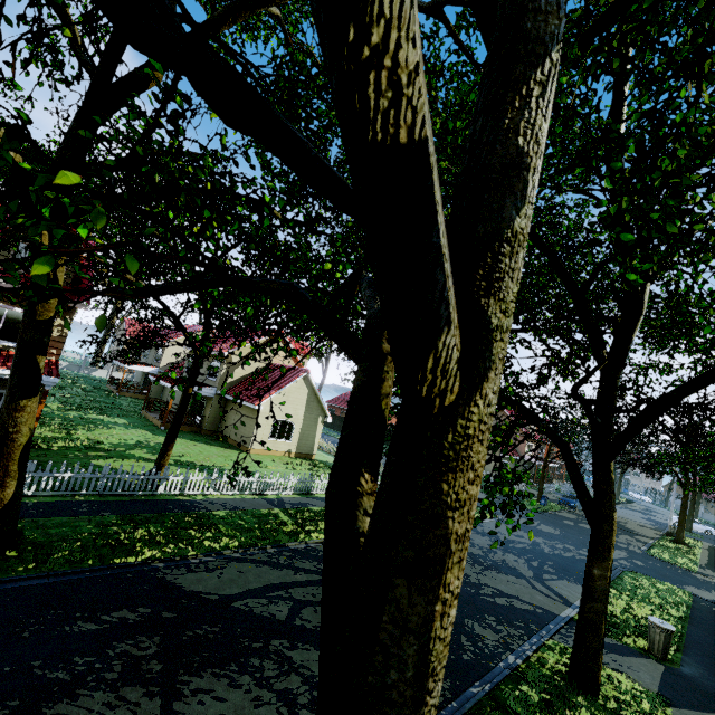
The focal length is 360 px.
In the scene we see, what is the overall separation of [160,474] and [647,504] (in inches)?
3387

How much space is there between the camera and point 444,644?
65.9 inches

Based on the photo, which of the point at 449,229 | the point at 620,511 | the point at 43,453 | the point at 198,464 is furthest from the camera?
the point at 620,511

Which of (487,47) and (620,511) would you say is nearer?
(487,47)

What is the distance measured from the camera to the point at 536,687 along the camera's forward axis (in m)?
8.18

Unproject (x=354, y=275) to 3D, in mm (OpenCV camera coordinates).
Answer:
(-42, -1249, 5438)

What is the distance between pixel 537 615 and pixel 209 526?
37.7 feet

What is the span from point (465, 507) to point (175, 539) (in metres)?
12.0

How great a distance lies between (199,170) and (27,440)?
7.93 meters

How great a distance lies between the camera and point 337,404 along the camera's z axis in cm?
6662

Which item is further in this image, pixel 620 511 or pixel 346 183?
pixel 620 511

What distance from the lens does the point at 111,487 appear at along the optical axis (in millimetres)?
13188

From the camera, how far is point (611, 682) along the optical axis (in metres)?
9.16

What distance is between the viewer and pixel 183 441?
75.8 feet

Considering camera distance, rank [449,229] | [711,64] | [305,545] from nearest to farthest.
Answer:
[449,229] → [711,64] → [305,545]

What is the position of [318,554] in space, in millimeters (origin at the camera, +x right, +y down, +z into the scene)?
(-1336, 6834, 12391)

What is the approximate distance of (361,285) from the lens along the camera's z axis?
15.2 feet

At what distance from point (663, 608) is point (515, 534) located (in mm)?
7394

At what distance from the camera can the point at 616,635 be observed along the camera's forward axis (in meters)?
11.6

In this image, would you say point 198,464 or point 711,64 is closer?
point 711,64

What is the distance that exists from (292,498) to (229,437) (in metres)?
11.2

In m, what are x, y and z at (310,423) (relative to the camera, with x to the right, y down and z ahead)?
(-3.70, 5.18, 27.84)

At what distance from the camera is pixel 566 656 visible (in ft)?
32.6
